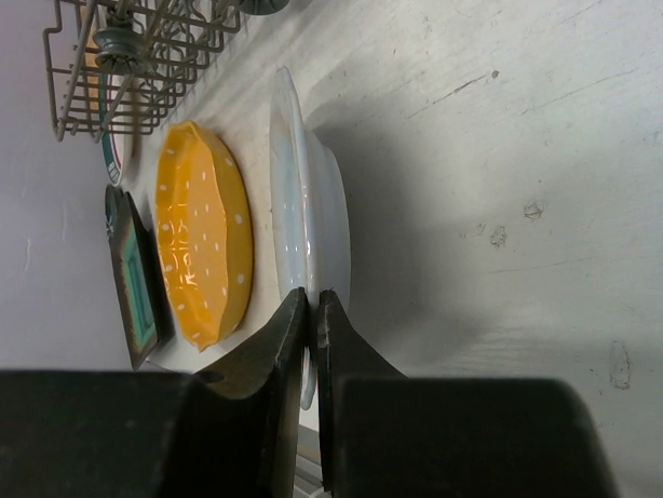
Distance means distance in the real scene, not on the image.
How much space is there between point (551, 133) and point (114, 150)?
686mm

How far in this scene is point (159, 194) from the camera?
42.7 centimetres

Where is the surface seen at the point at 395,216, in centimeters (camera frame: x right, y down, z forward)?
(2.8, -1.4, 18.6)

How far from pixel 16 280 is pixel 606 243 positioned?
0.857m

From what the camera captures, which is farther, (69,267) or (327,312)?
(69,267)

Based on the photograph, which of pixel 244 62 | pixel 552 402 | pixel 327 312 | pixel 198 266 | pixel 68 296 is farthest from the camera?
pixel 68 296

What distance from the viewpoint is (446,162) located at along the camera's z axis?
16.1 cm

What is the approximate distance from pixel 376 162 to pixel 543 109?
79mm

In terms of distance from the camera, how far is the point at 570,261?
12.7 cm

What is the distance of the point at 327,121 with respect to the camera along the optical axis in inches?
8.74

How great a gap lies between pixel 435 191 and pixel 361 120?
0.188 ft

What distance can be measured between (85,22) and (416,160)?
8.36 inches

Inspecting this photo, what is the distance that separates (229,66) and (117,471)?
1.077ft

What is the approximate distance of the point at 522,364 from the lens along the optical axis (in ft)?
0.466

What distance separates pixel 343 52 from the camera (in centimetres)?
20.6

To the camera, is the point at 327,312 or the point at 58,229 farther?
the point at 58,229

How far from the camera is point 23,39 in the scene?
30.27 inches

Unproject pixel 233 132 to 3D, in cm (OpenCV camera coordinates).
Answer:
(-7.4, -8.8, 32.0)

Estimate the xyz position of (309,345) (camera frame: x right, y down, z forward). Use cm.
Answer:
(-0.5, 2.2, 9.7)

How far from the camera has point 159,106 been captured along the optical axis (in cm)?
42.2

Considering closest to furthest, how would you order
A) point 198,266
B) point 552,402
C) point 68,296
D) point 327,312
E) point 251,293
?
point 552,402, point 327,312, point 251,293, point 198,266, point 68,296

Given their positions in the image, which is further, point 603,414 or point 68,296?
point 68,296

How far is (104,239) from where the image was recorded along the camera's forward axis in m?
0.797
